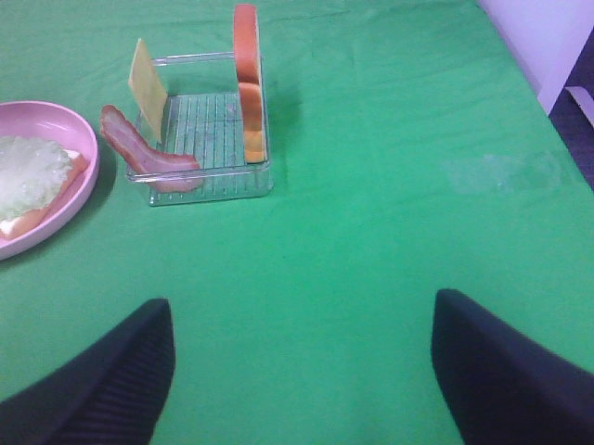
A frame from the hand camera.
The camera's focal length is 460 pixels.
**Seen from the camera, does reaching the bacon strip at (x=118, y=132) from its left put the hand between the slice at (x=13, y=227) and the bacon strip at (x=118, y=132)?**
yes

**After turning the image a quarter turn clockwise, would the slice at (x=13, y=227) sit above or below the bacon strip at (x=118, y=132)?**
above

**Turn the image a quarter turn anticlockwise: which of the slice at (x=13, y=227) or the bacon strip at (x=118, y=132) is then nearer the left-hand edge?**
the bacon strip

